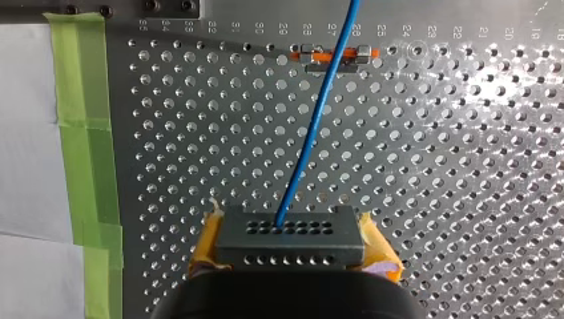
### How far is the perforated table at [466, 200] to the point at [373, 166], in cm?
8.7 cm

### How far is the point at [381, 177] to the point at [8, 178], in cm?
35.6 cm

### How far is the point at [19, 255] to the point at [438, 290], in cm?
41.9 cm

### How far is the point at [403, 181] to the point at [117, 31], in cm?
28.0 cm

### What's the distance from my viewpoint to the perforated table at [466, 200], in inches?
14.0 in

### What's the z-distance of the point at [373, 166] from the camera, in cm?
35.4 cm

